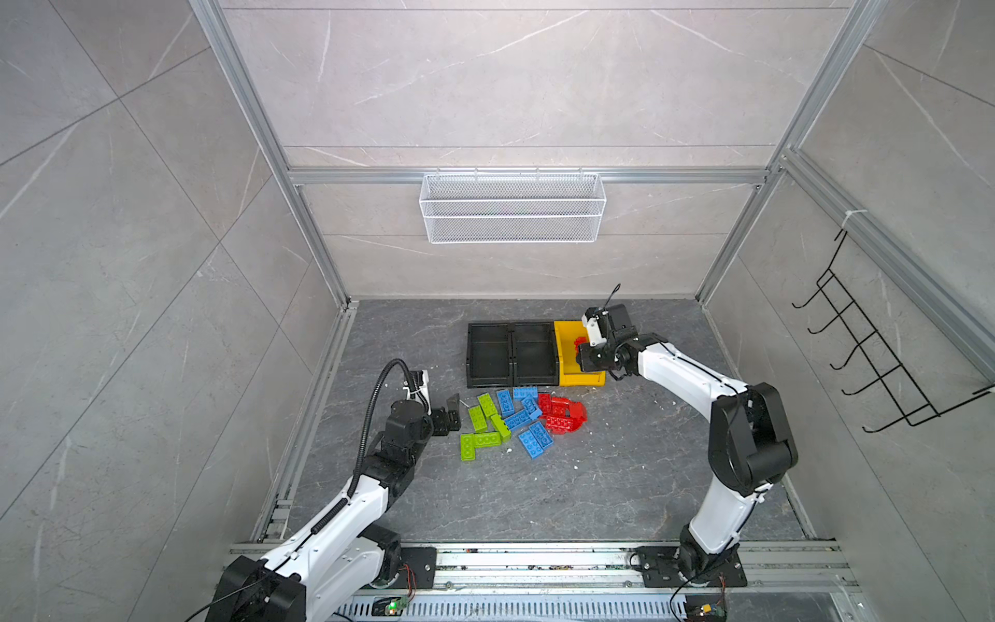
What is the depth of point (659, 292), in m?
1.272
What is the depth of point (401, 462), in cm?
65.0
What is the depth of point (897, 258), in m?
0.625
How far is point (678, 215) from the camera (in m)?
1.045
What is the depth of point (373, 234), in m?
1.083
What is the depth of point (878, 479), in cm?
69.6
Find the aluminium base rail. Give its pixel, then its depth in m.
(827, 575), 0.747 m
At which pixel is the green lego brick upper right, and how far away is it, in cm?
(487, 406), 96.3 cm
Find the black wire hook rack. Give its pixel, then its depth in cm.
(917, 408), 59.0 cm
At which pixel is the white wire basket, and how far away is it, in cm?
(571, 213), 95.8 cm
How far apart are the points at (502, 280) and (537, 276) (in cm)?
11.1
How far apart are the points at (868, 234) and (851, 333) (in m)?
0.183
